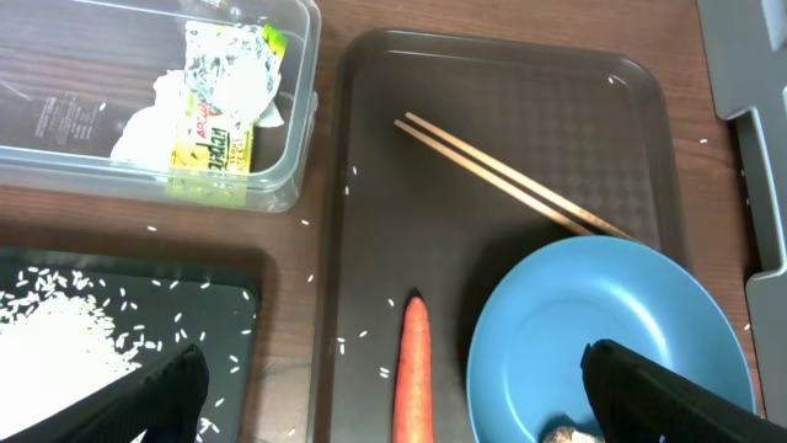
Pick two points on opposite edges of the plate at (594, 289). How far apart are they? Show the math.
Actual size ≈ 18.5 cm
Opposite edges: (469, 352), (724, 316)
Apparent size = √((724 - 469)² + (352 - 316)²) = 258 px
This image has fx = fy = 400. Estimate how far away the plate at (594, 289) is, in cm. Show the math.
Depth = focal length × actual size / apparent size = 400 × 18.5 / 258 = 28.7 cm
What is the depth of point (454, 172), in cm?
33.7
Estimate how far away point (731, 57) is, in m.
0.379
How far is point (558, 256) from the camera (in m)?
0.291
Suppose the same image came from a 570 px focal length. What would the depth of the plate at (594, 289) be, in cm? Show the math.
Depth = focal length × actual size / apparent size = 570 × 18.5 / 258 = 40.9 cm
